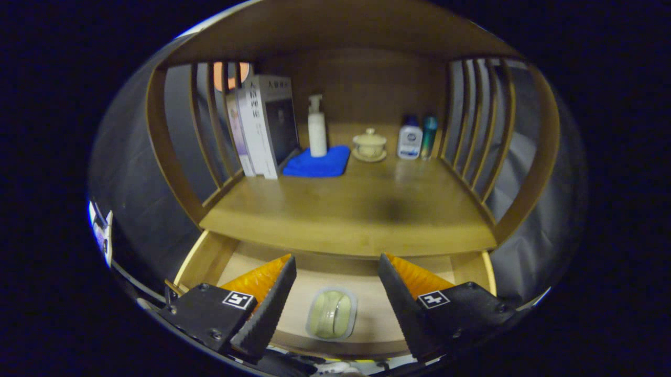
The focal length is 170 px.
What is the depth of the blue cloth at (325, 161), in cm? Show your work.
Physical size ≈ 14.4 cm
Opposite edges: (286, 164), (348, 160)
Size in pixels = √((348 - 286)² + (164 - 160)²) = 62 px
Depth = focal length · physical size / size in pixels = 170 · 14.4 / 62 = 39.5 cm
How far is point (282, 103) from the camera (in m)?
0.33
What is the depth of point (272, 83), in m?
0.26
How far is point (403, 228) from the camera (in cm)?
22.9
